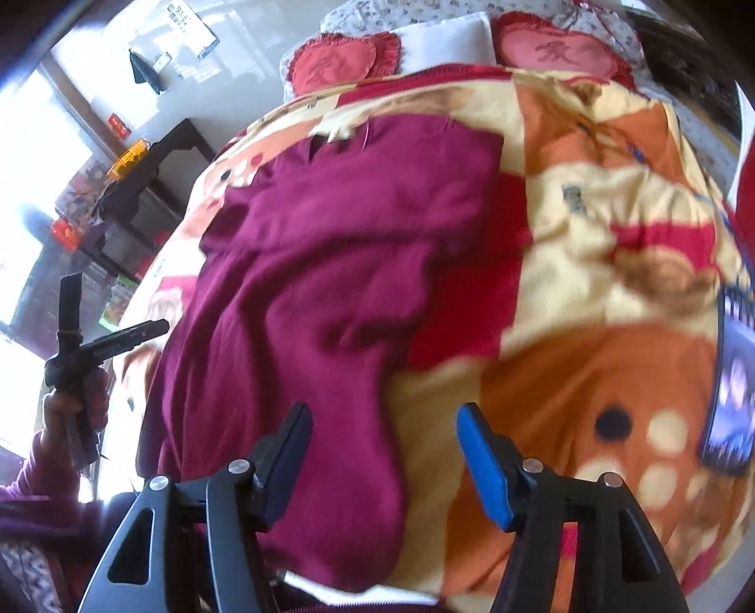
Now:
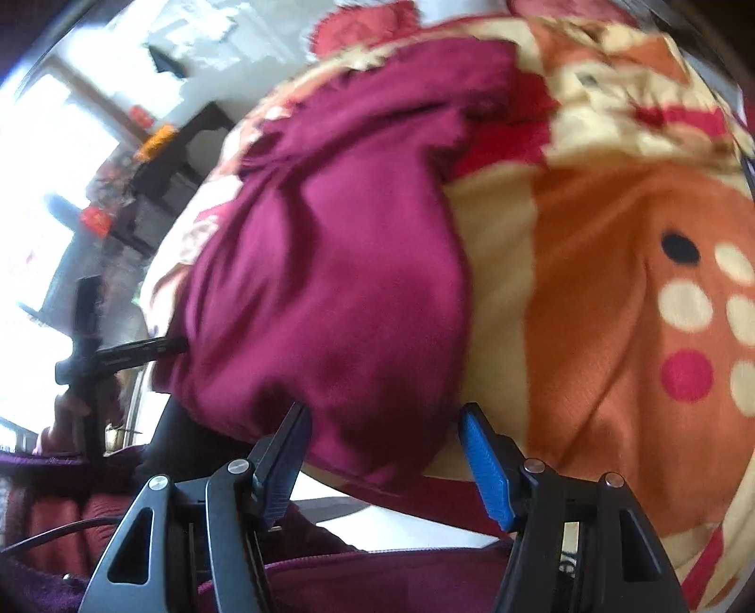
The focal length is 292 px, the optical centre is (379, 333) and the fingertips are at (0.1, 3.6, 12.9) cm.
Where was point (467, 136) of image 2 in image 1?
[427, 300]
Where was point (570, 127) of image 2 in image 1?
[539, 280]
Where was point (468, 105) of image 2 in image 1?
[434, 251]
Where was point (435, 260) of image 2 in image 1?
[380, 470]
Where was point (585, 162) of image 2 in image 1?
[542, 345]
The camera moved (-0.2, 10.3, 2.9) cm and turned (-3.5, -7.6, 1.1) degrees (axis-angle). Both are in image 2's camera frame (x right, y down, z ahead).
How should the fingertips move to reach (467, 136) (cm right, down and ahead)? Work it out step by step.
Same point in image 1: (427, 300)
Lens distortion: too large to triangulate
Depth by eye: about 16.2 cm
Right of the camera: about 6.1 cm
Down from the camera: about -13.8 cm
From the fingertips = (right, down, depth) - fingertips = (6.1, -13.8, 16.2) - (0.1, 3.6, 12.9) = (6.0, -17.4, 3.3) cm
Would the fingertips close on that exact spot? no
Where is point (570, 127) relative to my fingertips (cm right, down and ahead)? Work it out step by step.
Same point in image 1: (539, 280)
Lens distortion: too large to triangulate
Depth by eye: about 14.5 cm
Right of the camera: about 14.7 cm
Down from the camera: about -16.0 cm
From the fingertips = (right, down, depth) - fingertips = (14.7, -16.0, 14.5) - (0.1, 3.6, 12.9) = (14.6, -19.6, 1.6) cm
Would the fingertips close on that exact spot? no
